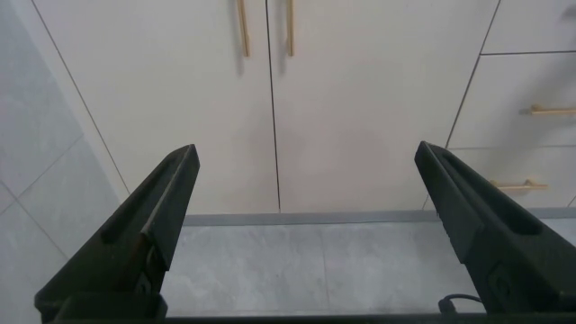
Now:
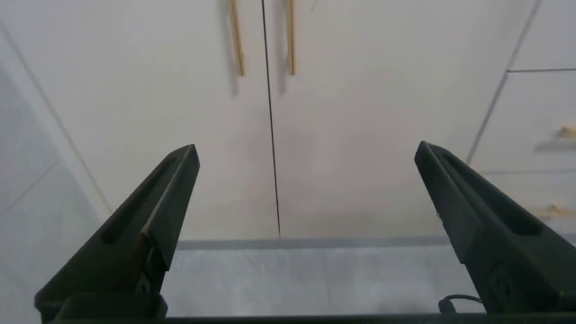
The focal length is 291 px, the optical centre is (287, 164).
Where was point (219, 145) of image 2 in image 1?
[225, 121]
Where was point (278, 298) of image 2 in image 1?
[278, 267]
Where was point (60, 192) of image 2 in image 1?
[83, 164]
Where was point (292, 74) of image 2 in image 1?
[291, 55]
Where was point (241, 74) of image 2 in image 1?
[246, 55]
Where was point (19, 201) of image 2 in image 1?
[50, 168]
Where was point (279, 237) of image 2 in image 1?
[279, 211]
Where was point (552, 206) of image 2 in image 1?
[526, 181]
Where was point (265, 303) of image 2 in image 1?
[267, 272]
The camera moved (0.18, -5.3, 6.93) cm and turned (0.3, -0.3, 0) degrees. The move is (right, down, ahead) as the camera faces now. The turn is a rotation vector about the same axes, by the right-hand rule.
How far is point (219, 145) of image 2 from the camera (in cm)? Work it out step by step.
Match in image 1: (225, 121)
Lens distortion: small
Corrected for the turn = (225, 121) rotated by (-0.3, 0.3, 0) degrees = (227, 123)
Disparity in y = 123 - 145 = -22 px
Pixels from centre = 123 - 164 = -41 px
Depth = (focal length × move down - pixels from centre × move ahead) / disparity = (291 × (-5.3) - (-41) × 6.93) / (-22) = (-1542.3 - (-284.13)) / (-22) = -1258.17 / (-22) = 57.2 cm
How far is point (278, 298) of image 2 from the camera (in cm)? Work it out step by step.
Match in image 1: (278, 267)
Lens distortion: small
Corrected for the turn = (278, 267) rotated by (-0.3, 0.3, 0) degrees = (280, 269)
Disparity in y = 269 - 298 = -29 px
Pixels from centre = 269 - 164 = 105 px
Depth = (focal length × move down - pixels from centre × move ahead) / disparity = (291 × (-5.3) - 105 × 6.93) / (-29) = (-1542.3 - 727.65) / (-29) = -2269.95 / (-29) = 78.3 cm
